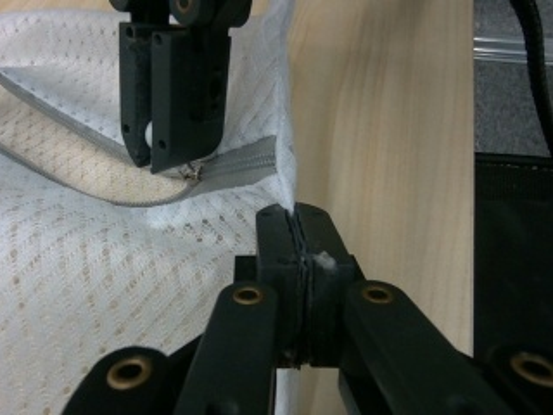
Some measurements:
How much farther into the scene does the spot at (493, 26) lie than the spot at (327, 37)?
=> 79.2 centimeters.
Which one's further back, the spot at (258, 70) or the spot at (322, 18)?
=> The spot at (322, 18).
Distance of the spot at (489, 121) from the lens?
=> 84.5 centimeters.
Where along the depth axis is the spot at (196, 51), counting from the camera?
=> 9.7 centimeters.
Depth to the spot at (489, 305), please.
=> 16.1 centimeters.
